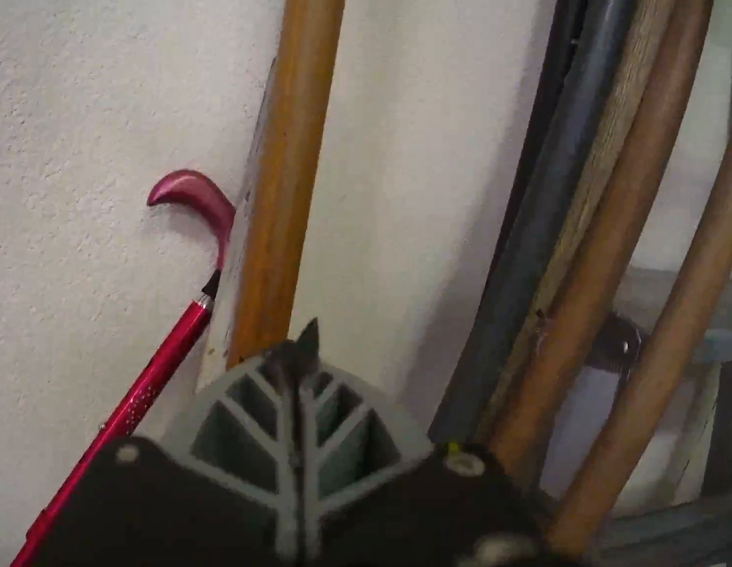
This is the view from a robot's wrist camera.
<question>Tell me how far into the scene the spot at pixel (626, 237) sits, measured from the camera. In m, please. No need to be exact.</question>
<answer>Depth: 0.32 m.</answer>
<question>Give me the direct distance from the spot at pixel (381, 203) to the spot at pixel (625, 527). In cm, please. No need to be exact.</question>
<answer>Estimated: 40 cm.</answer>
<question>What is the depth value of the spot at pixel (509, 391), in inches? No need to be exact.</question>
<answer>It's roughly 14 in from the lens.</answer>
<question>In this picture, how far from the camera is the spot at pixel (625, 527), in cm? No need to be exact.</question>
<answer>It's about 47 cm away.</answer>
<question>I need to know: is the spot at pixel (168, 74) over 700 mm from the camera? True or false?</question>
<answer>false</answer>
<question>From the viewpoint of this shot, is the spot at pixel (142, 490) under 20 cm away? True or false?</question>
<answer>true</answer>
